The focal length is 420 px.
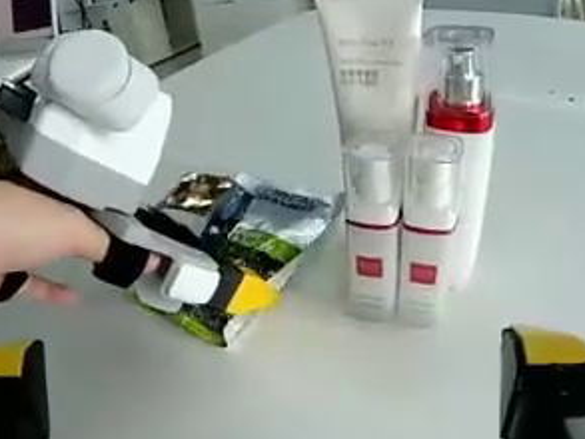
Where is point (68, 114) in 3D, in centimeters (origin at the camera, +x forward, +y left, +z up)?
(15.9, 9.7, 4.3)

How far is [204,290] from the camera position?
22.0cm

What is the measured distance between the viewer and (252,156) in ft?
1.51

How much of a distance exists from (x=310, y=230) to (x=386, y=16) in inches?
6.91

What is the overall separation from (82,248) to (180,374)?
0.11m

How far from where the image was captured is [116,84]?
0.524 feet

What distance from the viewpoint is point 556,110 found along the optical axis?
44.3 cm

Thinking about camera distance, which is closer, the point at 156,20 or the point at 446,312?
the point at 446,312

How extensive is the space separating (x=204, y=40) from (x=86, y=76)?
312.9 cm

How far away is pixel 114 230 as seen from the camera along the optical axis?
0.19 meters

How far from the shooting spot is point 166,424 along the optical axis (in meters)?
0.22

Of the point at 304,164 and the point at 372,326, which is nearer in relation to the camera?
the point at 372,326

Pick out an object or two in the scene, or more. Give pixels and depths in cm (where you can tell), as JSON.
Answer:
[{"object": "white tube", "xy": [368, 66], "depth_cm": 21.5}, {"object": "clear pump bottle", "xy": [456, 126]}]

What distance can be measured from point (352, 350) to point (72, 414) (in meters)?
0.18

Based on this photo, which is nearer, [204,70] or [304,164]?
[304,164]

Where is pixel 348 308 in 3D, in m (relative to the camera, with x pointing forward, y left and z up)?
(0.273, -0.037, -0.059)

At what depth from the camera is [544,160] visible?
0.37 meters

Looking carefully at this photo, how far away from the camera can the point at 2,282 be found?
15.5 cm
